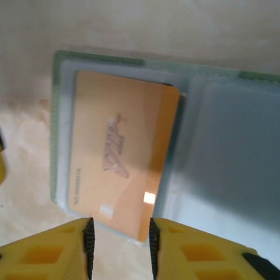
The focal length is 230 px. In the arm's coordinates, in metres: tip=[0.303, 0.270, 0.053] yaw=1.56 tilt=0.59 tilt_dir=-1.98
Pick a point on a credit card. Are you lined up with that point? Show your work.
Credit card: pixel (118, 151)
Where the gripper would land: (151, 199)
Gap right in the picture ~ -0.018 m
Gap up in the picture ~ 0.024 m
Picture right, in the arm's axes = (cos(yaw), sin(yaw)) = (cos(1.56), sin(1.56)) = (0.011, 1.000)
Picture up, in the arm's axes = (-sin(yaw), cos(yaw)) = (-1.000, 0.011)
Move = gap right * picture right + gap up * picture up = -0.018 * (0.011, 1.000) + 0.024 * (-1.000, 0.011) = (-0.024, -0.018) m
New position = tip + move = (0.303, 0.270) + (-0.024, -0.018) = (0.279, 0.252) m
Length of the move = sqrt((-0.024)**2 + (-0.018)**2) = 0.030 m
Lined up (within 0.02 m)? 0.030 >= 0.02, so no
